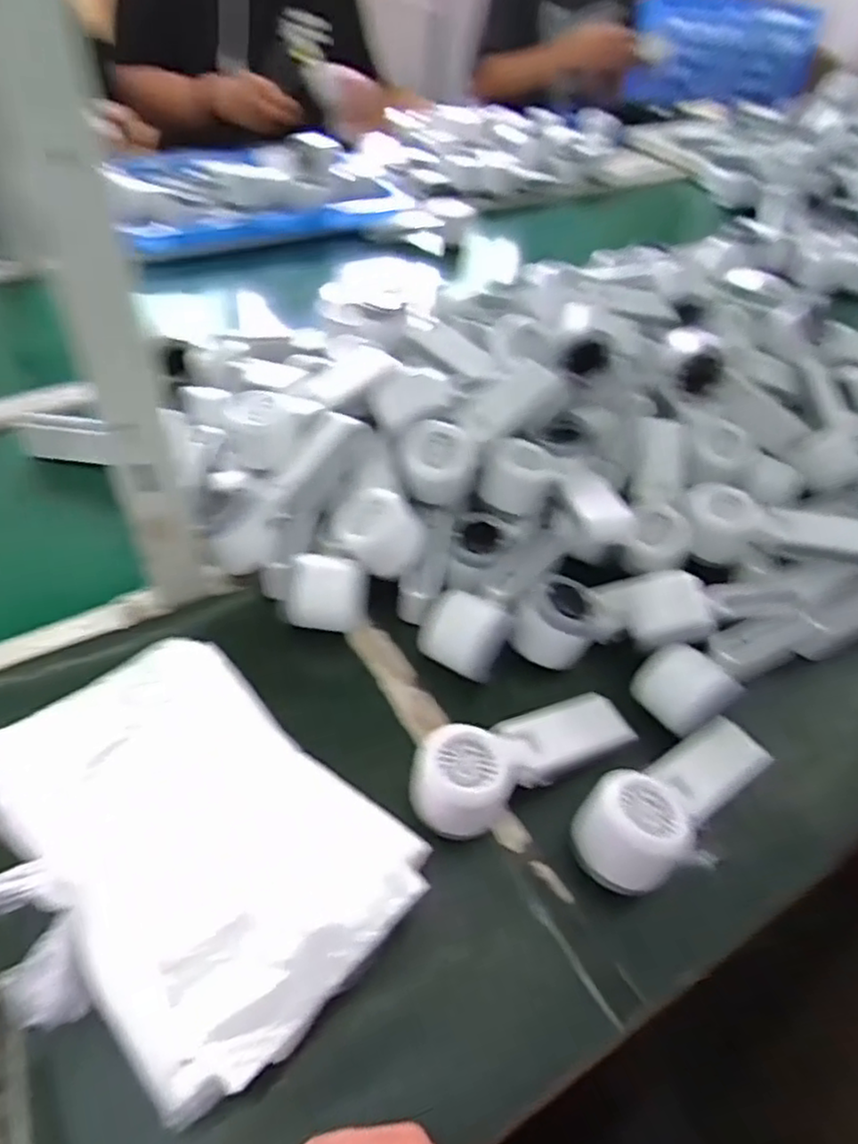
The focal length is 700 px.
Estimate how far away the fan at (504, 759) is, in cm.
48.5
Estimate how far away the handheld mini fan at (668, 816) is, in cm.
47.5
